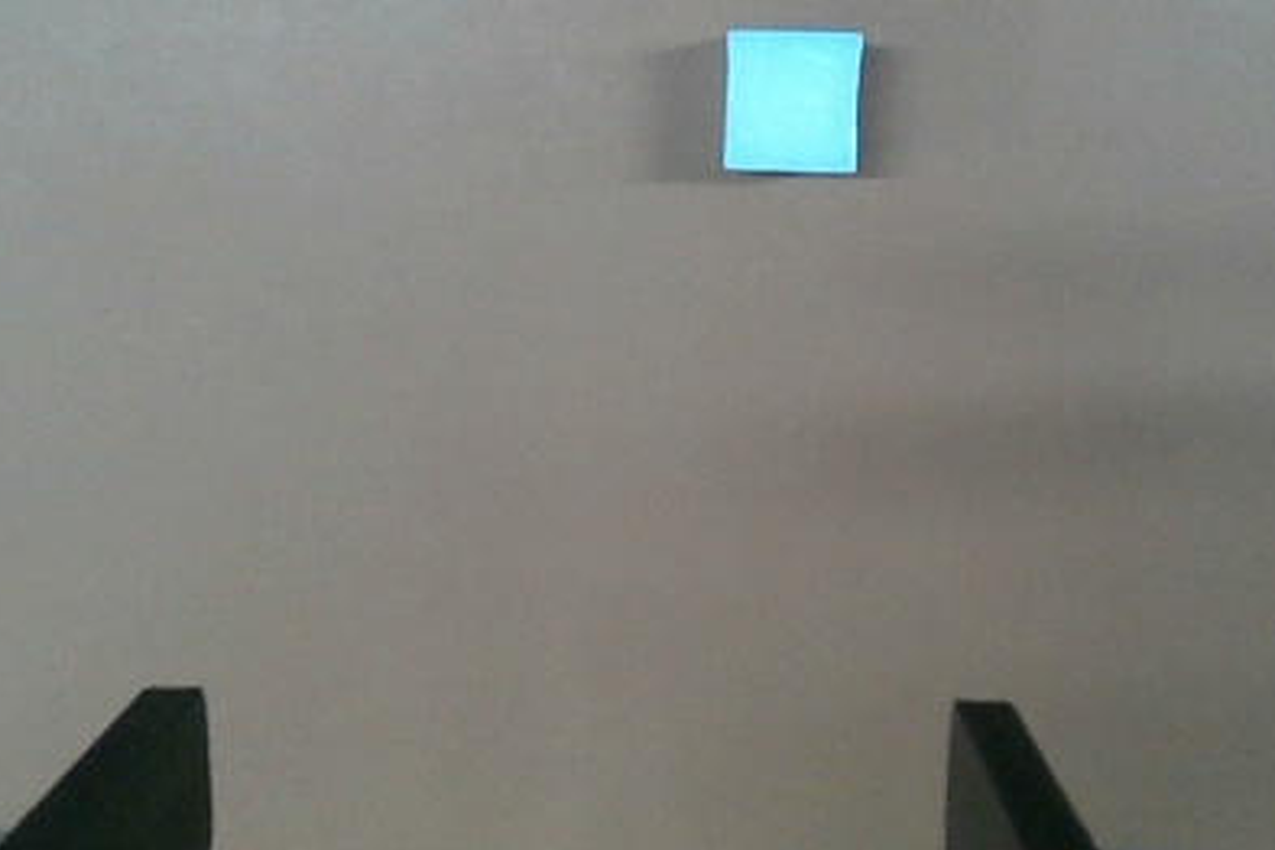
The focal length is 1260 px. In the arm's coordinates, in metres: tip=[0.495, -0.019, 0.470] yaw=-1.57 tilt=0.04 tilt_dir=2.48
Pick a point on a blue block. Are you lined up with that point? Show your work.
Blue block: at (793, 105)
Spot straight below the gripper: (664, 306)
Error right in the image ≈ 0.060 m
Error up in the image ≈ 0.097 m
Image right, in the arm's axes = (cos(yaw), sin(yaw)) = (cos(-1.57), sin(-1.57)) = (0.001, -1.000)
Image up, in the arm's axes = (-sin(yaw), cos(yaw)) = (1.000, 0.001)
Move = error right × image right + error up × image up = 0.060 × (0.001, -1.000) + 0.097 × (1.000, 0.001) = (0.097, -0.060) m
Goal = tip + move = (0.495, -0.019) + (0.097, -0.060) = (0.592, -0.079) m
Distance to move = √(0.097² + (-0.060)²) = 0.114 m
Lined up (within 0.02 m)? 0.114 ≥ 0.02, so no
